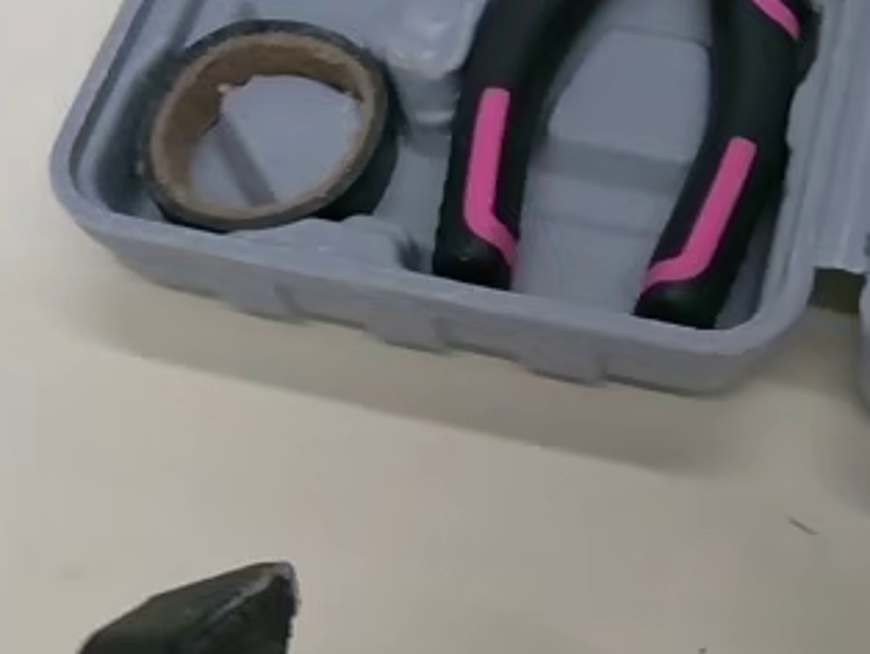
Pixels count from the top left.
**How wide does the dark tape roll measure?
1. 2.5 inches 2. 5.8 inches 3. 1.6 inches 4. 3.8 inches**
3. 1.6 inches

